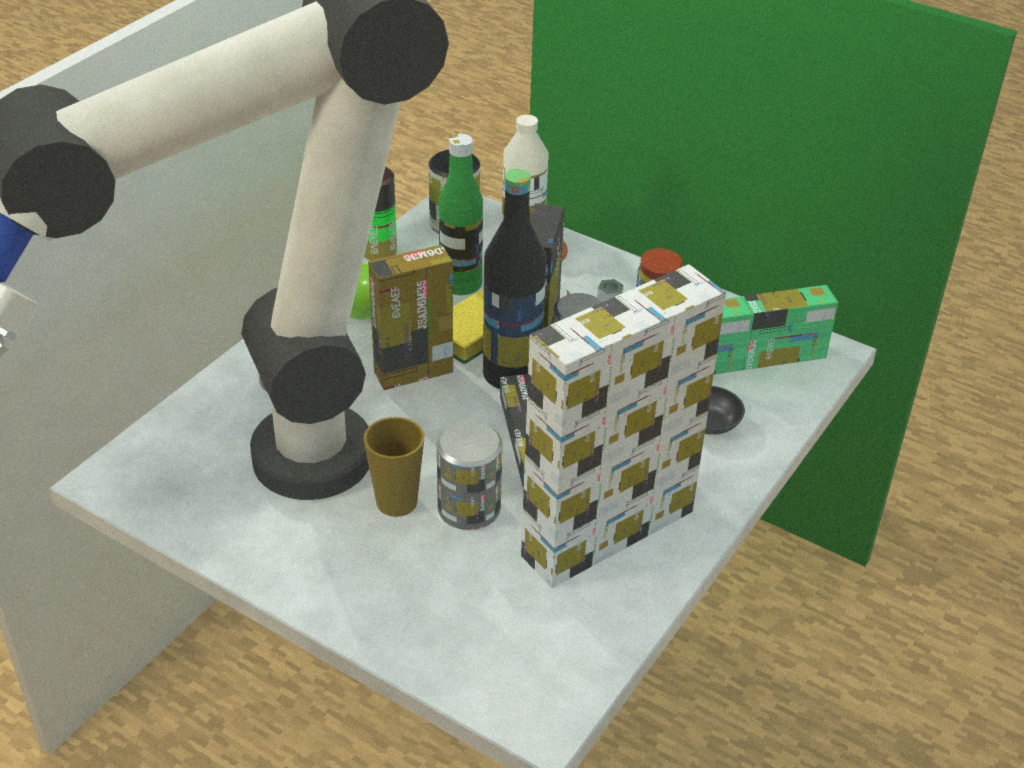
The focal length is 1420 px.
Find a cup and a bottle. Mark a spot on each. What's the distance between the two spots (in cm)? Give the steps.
Cup: at (393, 470), depth ≈ 159.4 cm
Bottle: at (462, 218), depth ≈ 189.2 cm
Offset across the image ≈ 32.4 cm
Depth offset = 189.2 - 159.4 = 29.8 cm
Total distance = √(offset across the image² + depth offset²) = √(32.4² + 29.8²) = 44.0 cm
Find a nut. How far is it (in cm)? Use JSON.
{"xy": [609, 289], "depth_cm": 198.8}
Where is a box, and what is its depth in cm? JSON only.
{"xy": [775, 328], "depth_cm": 183.2}
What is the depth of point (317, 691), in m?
2.276
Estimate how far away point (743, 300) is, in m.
1.826
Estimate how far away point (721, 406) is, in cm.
180.2
